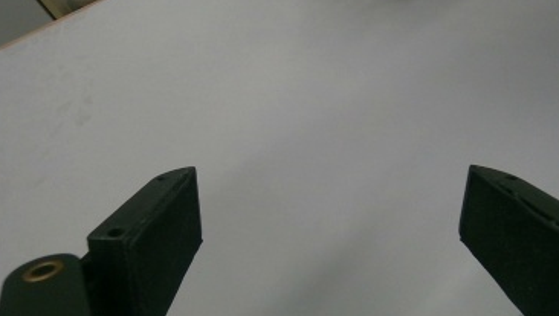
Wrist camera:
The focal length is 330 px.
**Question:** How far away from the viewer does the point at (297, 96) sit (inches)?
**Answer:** ~8.9 inches

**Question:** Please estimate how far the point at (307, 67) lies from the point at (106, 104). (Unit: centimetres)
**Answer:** ~16.0 centimetres

